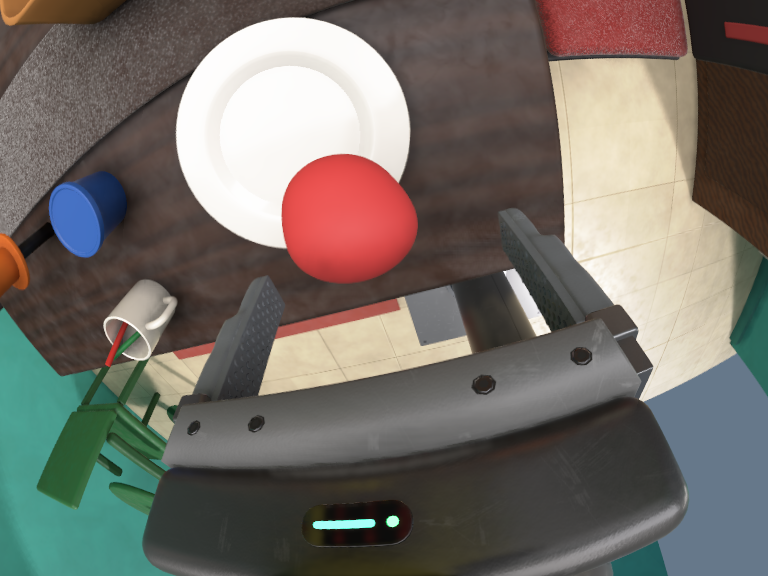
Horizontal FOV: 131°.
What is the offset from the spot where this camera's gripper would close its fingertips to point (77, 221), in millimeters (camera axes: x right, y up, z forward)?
(-380, 70, 132)

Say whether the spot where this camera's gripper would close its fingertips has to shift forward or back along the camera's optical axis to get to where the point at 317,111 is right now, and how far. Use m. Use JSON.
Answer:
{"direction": "forward", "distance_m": 0.153}

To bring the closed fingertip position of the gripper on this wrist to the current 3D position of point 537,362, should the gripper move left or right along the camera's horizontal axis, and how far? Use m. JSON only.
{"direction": "right", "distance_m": 0.031}

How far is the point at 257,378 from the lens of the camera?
0.407ft

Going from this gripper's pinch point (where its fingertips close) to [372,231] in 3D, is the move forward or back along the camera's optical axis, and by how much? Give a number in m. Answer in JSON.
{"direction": "forward", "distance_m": 0.031}

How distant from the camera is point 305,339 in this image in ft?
5.108

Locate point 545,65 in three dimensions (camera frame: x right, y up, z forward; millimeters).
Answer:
(175, 241, 277)

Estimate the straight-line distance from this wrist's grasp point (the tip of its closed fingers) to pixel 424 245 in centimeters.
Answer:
26.4

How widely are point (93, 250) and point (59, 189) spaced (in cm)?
9.3

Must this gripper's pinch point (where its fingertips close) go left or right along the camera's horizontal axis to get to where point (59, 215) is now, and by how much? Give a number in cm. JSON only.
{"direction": "left", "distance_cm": 41.6}

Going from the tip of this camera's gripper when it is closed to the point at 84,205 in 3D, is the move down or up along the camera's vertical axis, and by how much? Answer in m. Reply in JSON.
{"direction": "up", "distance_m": 0.085}

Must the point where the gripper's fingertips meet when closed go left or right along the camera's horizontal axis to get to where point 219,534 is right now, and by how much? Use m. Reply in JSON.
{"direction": "left", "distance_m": 0.031}

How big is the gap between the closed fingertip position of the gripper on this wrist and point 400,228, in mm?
46

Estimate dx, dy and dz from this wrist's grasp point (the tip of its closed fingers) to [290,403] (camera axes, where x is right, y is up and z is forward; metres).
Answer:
(-0.021, -0.039, -0.083)

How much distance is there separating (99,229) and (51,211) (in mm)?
97

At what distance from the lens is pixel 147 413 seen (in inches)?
67.59

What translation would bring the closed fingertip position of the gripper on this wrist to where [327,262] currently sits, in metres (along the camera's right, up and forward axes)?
(-0.032, 0.002, 0.035)

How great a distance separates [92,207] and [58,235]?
0.324 feet

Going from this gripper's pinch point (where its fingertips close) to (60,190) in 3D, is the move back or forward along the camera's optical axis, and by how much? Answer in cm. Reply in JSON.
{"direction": "forward", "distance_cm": 10.5}

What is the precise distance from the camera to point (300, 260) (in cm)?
19.7
